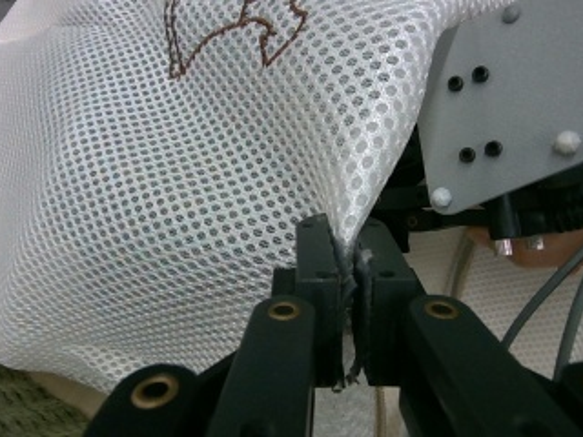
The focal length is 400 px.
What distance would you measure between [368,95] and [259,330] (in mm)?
61

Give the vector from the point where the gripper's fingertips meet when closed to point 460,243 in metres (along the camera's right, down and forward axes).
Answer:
(0.088, 0.009, 0.125)

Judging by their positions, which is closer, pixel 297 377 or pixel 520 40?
pixel 297 377

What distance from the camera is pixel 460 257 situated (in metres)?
0.24

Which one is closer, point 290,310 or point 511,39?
point 290,310

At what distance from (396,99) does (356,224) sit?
3.2cm

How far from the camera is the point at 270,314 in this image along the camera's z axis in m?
0.07

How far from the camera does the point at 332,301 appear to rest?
7.7cm

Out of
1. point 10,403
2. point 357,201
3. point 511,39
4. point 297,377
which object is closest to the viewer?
point 297,377

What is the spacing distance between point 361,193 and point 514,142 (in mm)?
60

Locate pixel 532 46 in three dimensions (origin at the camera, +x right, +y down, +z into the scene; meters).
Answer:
(0.073, -0.052, 0.116)

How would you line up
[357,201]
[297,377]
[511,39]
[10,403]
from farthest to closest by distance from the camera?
[10,403] → [511,39] → [357,201] → [297,377]

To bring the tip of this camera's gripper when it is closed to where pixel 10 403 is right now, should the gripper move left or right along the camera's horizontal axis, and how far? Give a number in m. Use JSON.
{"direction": "left", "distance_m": 0.150}

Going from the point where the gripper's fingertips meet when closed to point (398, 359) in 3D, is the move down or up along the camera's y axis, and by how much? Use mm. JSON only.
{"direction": "down", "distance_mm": 21}

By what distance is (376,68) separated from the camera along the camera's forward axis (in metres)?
0.10

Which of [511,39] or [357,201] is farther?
[511,39]

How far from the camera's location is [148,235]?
5.55 inches

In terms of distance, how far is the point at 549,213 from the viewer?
0.13 m

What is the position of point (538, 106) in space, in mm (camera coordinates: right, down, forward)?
(74, -34, 115)

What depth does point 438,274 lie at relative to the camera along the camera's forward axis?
0.24 m

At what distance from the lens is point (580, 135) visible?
0.11m

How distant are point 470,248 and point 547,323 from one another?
0.189 feet

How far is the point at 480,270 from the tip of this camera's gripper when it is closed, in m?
0.16

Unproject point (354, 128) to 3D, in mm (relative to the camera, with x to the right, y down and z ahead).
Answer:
(15, -22, 95)

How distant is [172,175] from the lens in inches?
5.67

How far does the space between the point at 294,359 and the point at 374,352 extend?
0.02m

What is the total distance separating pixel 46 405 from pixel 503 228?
0.24 metres
